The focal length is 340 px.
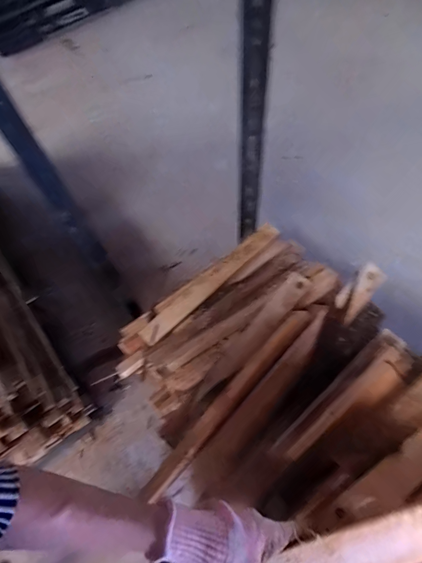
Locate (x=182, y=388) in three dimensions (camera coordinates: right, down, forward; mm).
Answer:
(-64, 244, 784)

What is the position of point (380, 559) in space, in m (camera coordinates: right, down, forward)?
(0.178, 0.291, 0.361)

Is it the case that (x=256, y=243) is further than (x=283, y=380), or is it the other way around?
(x=256, y=243)

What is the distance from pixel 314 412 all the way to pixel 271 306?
263 mm

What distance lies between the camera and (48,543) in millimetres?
311

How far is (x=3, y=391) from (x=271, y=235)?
763 mm

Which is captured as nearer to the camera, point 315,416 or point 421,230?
point 315,416

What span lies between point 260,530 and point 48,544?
7.78 inches

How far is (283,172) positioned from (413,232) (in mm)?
627

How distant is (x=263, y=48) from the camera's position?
23.51 inches

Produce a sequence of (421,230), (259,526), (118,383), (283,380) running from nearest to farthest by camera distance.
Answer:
(259,526), (283,380), (118,383), (421,230)

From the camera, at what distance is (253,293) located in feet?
3.079

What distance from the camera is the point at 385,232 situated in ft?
4.802

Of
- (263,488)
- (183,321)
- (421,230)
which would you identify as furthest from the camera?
(421,230)

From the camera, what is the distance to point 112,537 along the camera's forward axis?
40.86 inches

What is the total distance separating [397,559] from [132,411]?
0.945 meters

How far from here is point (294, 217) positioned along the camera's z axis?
1.554m

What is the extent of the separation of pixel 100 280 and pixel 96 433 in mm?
636

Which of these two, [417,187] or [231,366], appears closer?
[231,366]

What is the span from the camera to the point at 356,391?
2.067 ft

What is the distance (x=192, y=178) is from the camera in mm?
1684

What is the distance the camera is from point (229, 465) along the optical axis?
0.671m

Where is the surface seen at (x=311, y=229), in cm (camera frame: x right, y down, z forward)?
(44.4, -22.7, 151.6)
